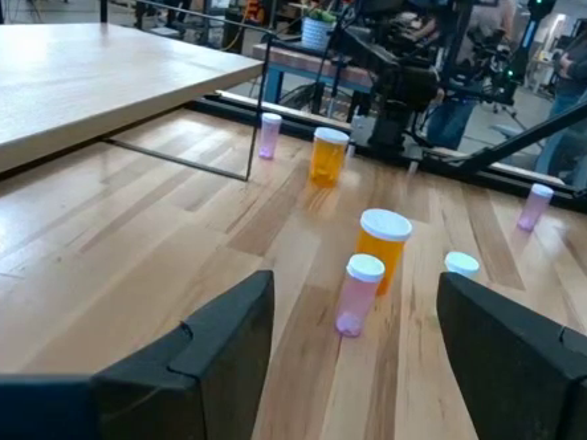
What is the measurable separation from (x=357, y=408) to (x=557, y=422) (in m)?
0.235

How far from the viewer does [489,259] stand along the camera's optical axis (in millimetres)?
478

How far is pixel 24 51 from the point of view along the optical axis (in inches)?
12.78

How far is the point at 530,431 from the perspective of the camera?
66 millimetres

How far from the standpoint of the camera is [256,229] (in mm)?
447

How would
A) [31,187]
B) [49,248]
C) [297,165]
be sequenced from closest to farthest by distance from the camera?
1. [49,248]
2. [31,187]
3. [297,165]

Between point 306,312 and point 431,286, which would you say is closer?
point 306,312

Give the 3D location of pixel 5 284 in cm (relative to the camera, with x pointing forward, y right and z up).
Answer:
(32.3, -20.6, -4.6)

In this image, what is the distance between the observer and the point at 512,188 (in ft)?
2.243

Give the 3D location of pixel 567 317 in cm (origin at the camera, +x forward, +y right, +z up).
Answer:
(40.1, 27.0, -9.6)

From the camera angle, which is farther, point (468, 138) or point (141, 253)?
point (468, 138)

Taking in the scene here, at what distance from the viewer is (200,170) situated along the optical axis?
55.3 centimetres

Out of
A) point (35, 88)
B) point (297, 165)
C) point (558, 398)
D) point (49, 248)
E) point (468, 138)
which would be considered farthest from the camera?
point (468, 138)

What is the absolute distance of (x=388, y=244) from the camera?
339 millimetres

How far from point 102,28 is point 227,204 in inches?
9.05

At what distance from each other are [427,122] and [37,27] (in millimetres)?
530

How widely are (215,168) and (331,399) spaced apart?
1.188ft

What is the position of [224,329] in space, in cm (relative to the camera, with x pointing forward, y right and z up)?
(7.4, -1.1, -1.8)

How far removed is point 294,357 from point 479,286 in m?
0.232

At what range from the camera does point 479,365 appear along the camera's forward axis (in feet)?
0.269

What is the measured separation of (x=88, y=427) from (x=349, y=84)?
5.616ft

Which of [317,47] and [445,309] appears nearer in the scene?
[445,309]

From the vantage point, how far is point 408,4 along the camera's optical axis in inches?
22.27
